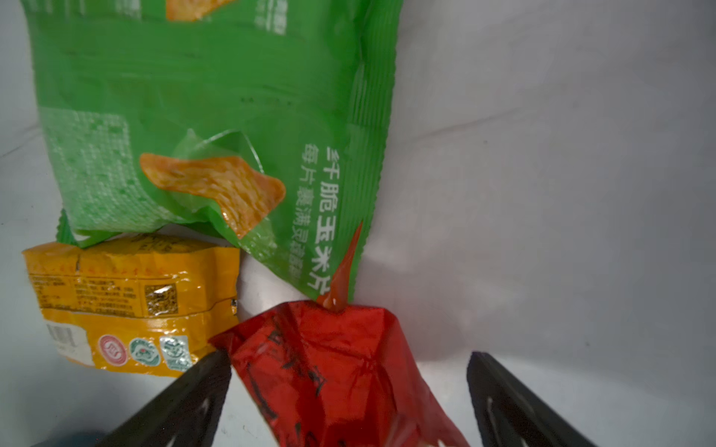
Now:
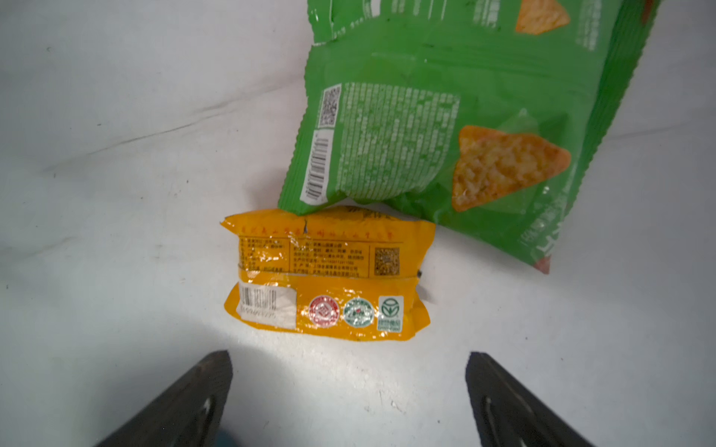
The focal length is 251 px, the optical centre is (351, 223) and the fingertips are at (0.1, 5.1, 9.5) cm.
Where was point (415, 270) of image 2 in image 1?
[208, 301]
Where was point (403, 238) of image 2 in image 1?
[175, 273]
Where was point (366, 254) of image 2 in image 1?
[138, 293]
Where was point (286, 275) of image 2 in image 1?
[73, 313]
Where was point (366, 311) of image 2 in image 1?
[150, 351]
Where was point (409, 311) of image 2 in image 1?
[200, 350]
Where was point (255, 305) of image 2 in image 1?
[60, 341]
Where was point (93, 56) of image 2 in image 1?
out of view
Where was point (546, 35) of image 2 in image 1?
[210, 20]
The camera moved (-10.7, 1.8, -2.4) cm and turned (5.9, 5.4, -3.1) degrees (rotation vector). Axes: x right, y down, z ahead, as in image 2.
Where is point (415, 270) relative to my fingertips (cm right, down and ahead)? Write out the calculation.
Same point in image 1: (208, 301)
Lens distortion: small
With the camera's turn undone = (208, 301) rotated by (-5.9, -5.4, 3.1) degrees = (163, 327)
Disparity in x = 163 - 415 = -252 px
Pixels from centre = 163 - 351 = -188 px
Depth = (focal length · move right - pixels from centre · move ahead) / disparity = (251 · (-10.7) - (-188) · (-2.4)) / (-252) = (-2685.7 - 451.2) / (-252) = -3136.9 / (-252) = 12.4 cm
Right of the camera = (x - centre x) · depth / focal length = (415 - 351) · 12.4 / 251 = 3.2 cm
Down from the camera = (y - centre y) · depth / focal length = (270 - 223) · 12.4 / 251 = 2.3 cm
Offset = (right, down, depth) - fingertips = (3.2, 2.3, 12.4) - (0.1, 5.1, 9.5) = (3.1, -2.8, 2.9) cm
Would closing now pinch that exact spot? no
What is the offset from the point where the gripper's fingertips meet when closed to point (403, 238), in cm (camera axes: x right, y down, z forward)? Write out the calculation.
Same point in image 1: (175, 273)
Lens distortion: small
With the camera's turn undone = (175, 273) rotated by (-5.9, -5.4, 3.1) degrees = (128, 294)
Disparity in x = 128 - 403 = -275 px
Pixels from centre = 128 - 351 = -223 px
Depth = (focal length · move right - pixels from centre · move ahead) / disparity = (251 · (-10.7) - (-223) · (-2.4)) / (-275) = (-2685.7 - 535.2) / (-275) = -3220.9 / (-275) = 11.7 cm
Right of the camera = (x - centre x) · depth / focal length = (403 - 351) · 11.7 / 251 = 2.4 cm
Down from the camera = (y - centre y) · depth / focal length = (238 - 223) · 11.7 / 251 = 0.7 cm
Offset = (right, down, depth) - fingertips = (2.4, 0.7, 11.7) - (0.1, 5.1, 9.5) = (2.3, -4.4, 2.2) cm
Would closing now pinch that exact spot? no
